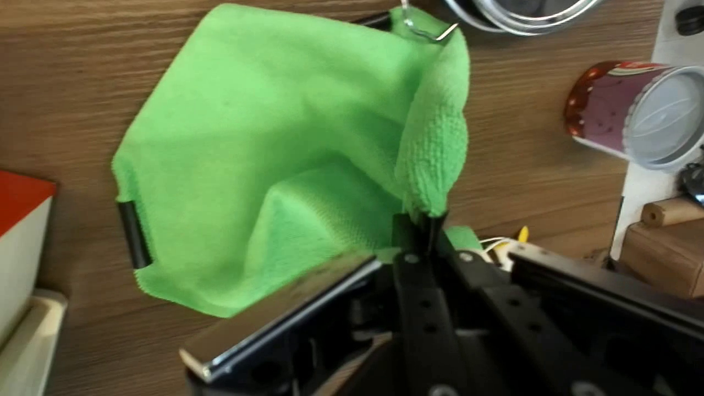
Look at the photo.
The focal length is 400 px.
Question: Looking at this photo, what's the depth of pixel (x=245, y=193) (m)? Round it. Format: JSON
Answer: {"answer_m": 0.26}

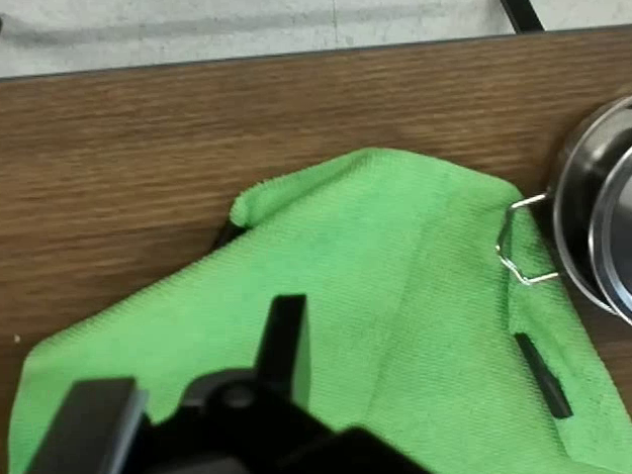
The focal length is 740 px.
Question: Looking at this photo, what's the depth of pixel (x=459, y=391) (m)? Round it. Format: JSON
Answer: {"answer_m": 0.34}

